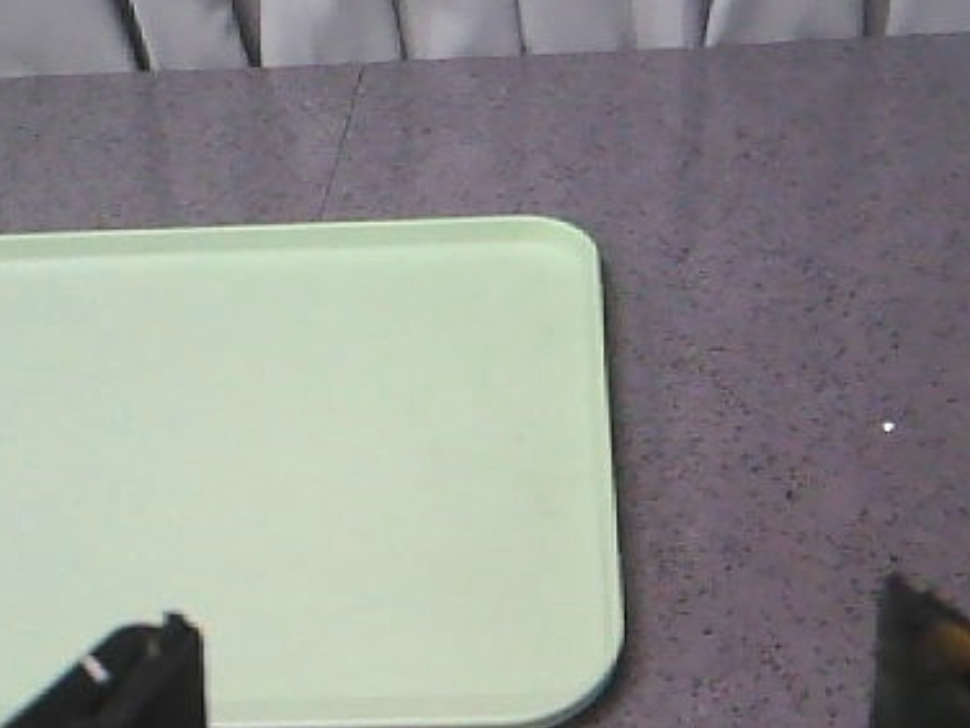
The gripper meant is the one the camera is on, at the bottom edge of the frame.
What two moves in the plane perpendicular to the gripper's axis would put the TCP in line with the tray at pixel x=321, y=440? left by 7.1 cm / down by 11.6 cm
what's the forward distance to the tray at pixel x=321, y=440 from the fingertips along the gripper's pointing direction around 31.6 cm
